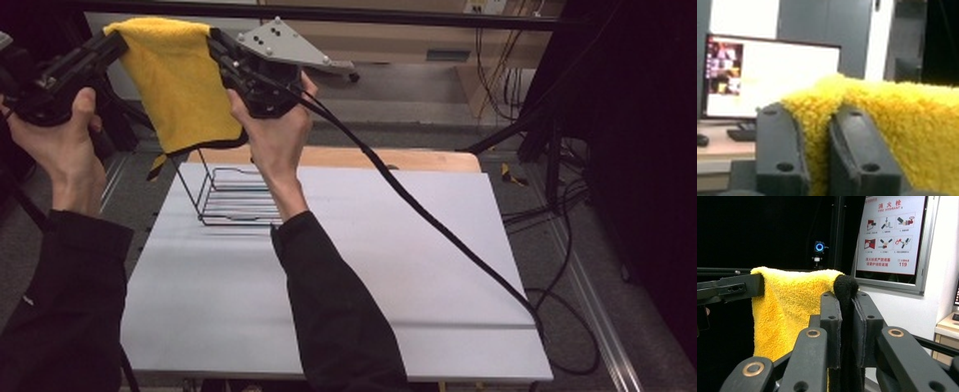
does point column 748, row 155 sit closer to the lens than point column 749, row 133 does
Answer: Yes
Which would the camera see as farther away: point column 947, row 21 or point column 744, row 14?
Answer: Point column 744, row 14
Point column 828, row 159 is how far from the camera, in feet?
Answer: Roughly 0.3ft
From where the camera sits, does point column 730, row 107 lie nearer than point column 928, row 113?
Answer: No
